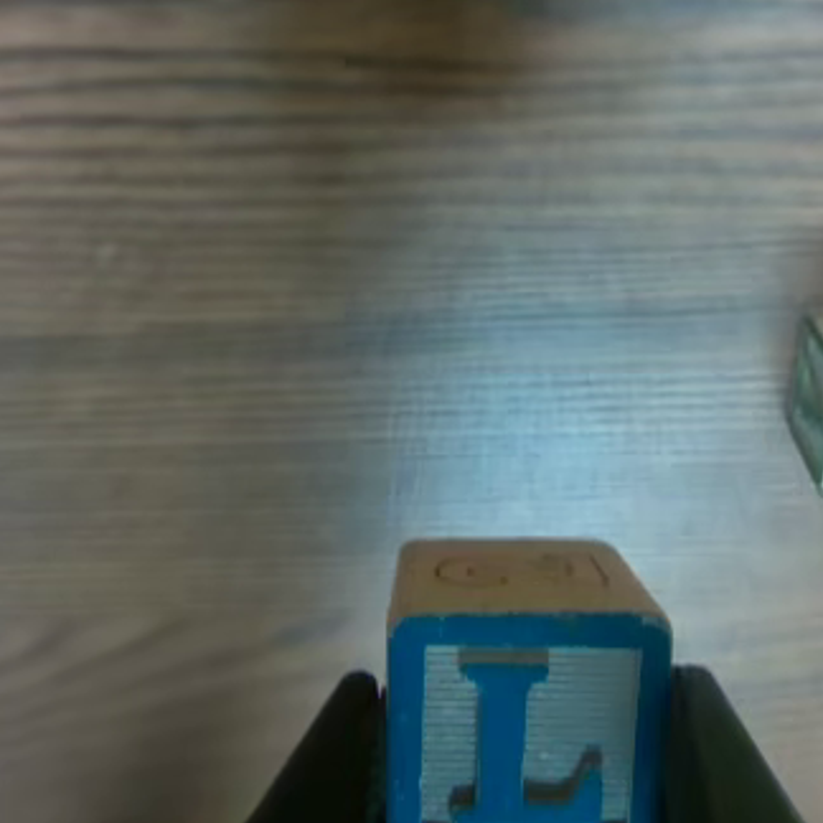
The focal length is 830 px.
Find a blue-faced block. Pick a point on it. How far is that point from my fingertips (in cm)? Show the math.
Where the fingertips would meet: at (502, 718), depth ≈ 9.5 cm
Blue-faced block: at (527, 623), depth ≈ 8.3 cm
Forward = object depth - fingertip depth = 8.3 - 9.5 = -1.2 cm
Right of the fingertips ≈ 0.3 cm
Down from the fingertips ≈ -1.4 cm
Distance = sqrt(forward^2 + right^2 + down^2) = sqrt((-1.2)^2 + 0.3^2 + (-1.4)^2) = 1.9 cm
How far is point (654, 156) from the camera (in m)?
0.162
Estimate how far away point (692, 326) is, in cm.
18.3
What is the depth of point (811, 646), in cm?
24.0
